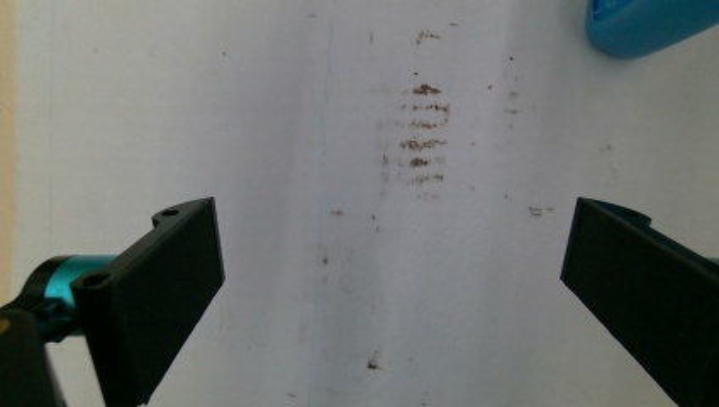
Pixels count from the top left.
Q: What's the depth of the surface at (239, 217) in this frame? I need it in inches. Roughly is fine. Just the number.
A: 9
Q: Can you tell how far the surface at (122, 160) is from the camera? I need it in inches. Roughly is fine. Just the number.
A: 9
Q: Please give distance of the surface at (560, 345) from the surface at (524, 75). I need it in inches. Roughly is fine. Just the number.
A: 7
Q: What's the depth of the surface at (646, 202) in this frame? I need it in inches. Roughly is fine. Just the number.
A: 9
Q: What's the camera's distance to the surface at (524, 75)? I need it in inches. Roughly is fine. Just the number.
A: 9
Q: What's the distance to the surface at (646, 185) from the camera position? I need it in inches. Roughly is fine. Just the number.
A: 9
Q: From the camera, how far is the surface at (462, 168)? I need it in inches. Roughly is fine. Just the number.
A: 9
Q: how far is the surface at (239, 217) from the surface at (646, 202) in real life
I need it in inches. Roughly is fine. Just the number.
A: 10
